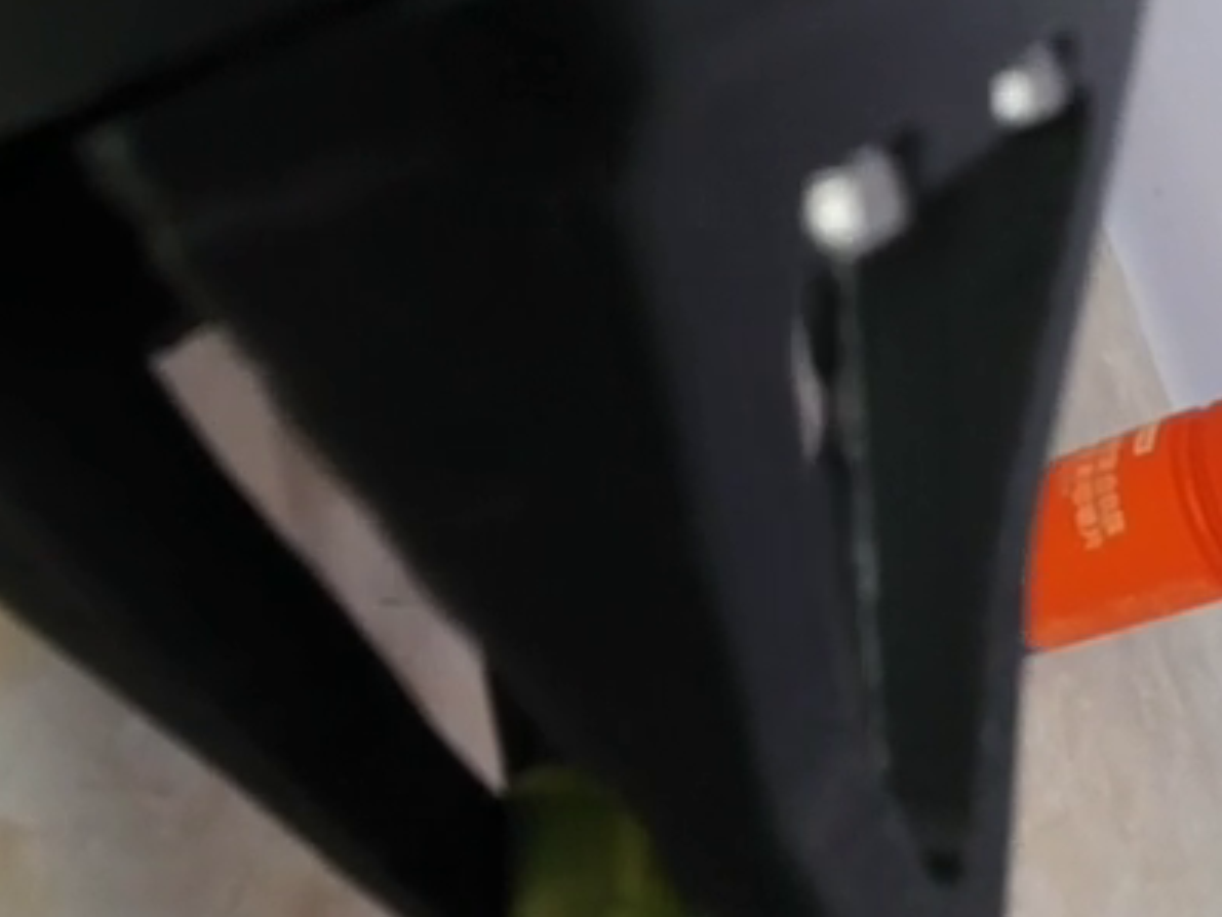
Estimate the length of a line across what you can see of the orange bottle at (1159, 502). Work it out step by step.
Real span ≈ 5.0 cm
Opposite edges: (1135, 432), (1196, 606)
Span in the image = sqrt((1196 - 1135)^2 + (606 - 432)^2) = 184 px
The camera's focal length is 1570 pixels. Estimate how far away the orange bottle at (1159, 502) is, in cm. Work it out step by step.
Distance from the camera = focal length * real span / span in the image = 1570 * 5.0 / 184 = 42.7 cm
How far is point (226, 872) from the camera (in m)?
0.269
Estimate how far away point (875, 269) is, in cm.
9.6
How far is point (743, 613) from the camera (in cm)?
6.5
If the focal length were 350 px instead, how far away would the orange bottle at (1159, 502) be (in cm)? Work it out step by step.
Distance from the camera = focal length * real span / span in the image = 350 * 5.0 / 184 = 9.5 cm
